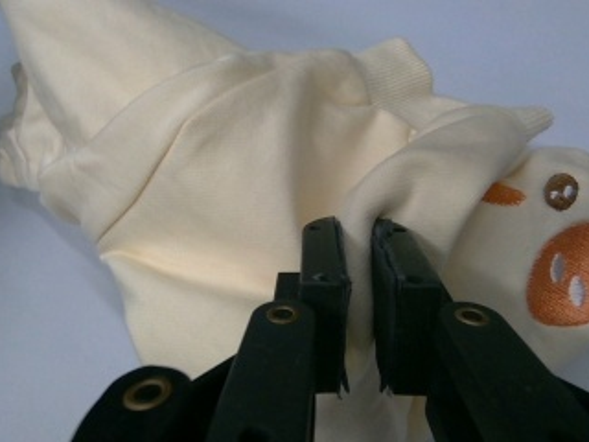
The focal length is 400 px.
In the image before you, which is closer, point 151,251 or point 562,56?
point 151,251

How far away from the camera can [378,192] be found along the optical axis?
0.097 m

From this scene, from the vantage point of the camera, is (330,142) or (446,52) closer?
(330,142)

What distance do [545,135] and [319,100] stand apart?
119 millimetres

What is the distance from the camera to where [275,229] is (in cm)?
12.8

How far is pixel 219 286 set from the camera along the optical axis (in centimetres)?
13.8

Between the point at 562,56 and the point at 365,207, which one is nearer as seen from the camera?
the point at 365,207

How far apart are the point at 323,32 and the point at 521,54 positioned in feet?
0.406

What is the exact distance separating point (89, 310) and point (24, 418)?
2.16 inches

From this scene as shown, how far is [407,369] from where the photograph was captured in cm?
7.3

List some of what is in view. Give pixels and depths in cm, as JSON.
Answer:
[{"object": "garment", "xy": [227, 174], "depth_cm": 13.7}]

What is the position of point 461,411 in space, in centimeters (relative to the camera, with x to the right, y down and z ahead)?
(2.5, 2.8, 5.7)

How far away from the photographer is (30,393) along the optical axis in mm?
199

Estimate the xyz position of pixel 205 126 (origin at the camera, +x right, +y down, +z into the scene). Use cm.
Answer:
(-3.0, -3.2, 13.8)

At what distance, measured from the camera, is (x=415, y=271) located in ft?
0.243

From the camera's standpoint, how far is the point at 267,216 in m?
0.128

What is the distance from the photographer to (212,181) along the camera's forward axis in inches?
5.43

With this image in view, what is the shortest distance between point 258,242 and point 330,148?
0.042 metres
